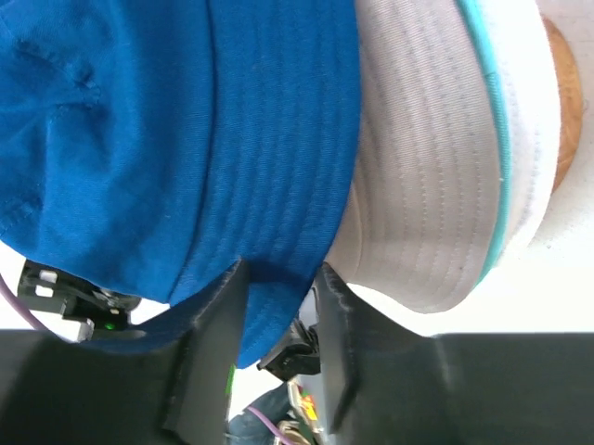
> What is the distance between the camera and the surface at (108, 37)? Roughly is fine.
13 cm
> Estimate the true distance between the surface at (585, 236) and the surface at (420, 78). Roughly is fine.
16 cm
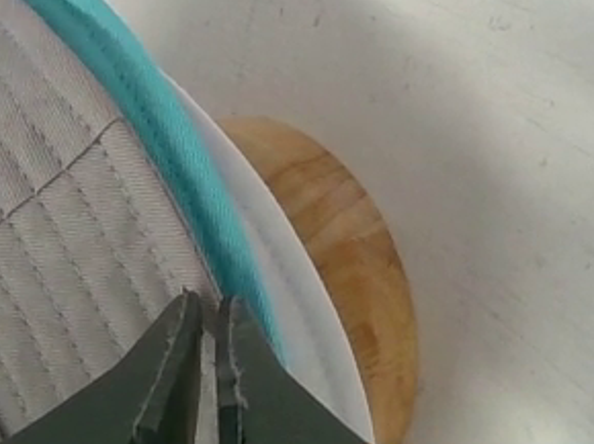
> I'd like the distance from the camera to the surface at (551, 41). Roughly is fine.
22 cm
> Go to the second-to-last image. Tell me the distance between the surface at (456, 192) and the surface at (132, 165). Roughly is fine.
12 cm
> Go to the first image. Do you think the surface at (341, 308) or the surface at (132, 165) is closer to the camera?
The surface at (341, 308)
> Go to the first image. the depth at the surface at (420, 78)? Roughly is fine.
12 cm
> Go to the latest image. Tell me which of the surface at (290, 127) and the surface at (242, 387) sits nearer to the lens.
The surface at (242, 387)
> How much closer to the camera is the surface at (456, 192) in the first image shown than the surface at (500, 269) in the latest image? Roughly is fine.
10 cm
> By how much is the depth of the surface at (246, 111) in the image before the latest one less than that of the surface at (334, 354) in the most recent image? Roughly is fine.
5 cm
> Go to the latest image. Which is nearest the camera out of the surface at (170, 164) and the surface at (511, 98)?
The surface at (170, 164)
